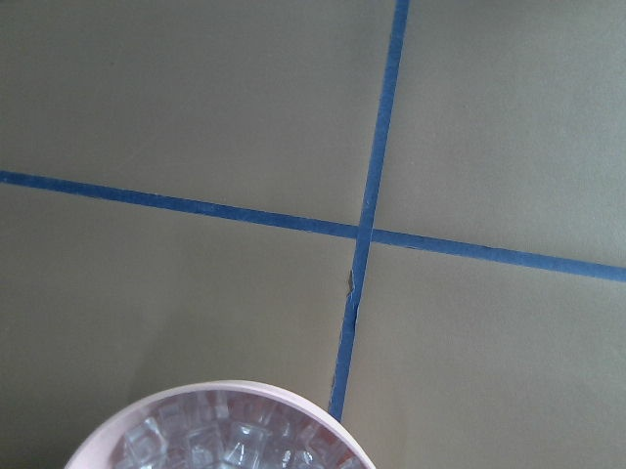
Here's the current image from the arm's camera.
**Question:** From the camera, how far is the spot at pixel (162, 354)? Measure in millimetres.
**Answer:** 344 millimetres.

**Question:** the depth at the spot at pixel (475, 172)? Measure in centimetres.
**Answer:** 33.5 centimetres.

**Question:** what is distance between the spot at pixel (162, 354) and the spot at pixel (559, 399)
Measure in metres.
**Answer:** 0.292 metres.

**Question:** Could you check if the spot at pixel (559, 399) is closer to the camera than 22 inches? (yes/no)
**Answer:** Yes.

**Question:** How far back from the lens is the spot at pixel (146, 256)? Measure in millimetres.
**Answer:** 350 millimetres.

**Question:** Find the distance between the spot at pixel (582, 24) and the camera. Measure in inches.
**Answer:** 13.2 inches.

